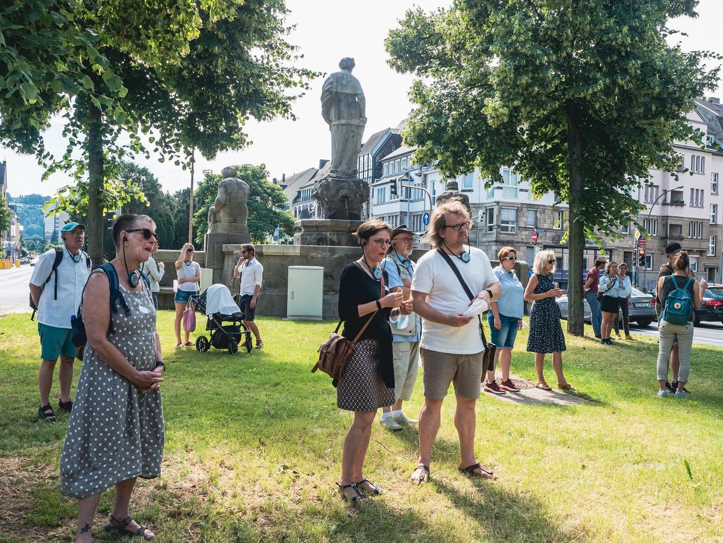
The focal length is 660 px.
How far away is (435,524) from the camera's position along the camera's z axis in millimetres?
4242

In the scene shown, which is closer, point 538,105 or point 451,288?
point 451,288

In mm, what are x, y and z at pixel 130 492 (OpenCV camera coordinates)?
(-1386, 1330, 3953)

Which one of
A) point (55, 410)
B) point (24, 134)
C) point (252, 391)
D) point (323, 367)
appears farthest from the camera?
point (24, 134)

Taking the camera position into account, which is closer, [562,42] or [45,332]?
[45,332]

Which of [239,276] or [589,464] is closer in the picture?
[589,464]

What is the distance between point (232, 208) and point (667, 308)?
1478 centimetres

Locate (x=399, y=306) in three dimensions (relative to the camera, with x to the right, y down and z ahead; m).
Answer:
(0.27, 0.25, 4.73)

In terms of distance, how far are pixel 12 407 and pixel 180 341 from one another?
4.97 meters

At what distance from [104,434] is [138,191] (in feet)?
42.8

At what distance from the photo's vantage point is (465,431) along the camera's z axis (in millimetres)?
5160

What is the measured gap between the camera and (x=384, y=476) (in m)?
5.11

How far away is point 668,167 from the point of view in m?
17.8

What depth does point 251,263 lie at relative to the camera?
38.9 feet

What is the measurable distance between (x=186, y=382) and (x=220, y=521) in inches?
174

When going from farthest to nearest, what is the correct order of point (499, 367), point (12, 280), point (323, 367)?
point (12, 280)
point (499, 367)
point (323, 367)

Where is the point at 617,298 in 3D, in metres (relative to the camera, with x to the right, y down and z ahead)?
(6.05, 0.63, 15.57)

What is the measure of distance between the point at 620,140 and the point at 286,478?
14.7 meters

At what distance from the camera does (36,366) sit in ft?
31.1

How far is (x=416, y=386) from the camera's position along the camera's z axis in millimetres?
9000

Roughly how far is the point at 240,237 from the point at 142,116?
6.76m

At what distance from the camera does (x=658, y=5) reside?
15.9 m

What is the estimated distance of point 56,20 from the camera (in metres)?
4.60
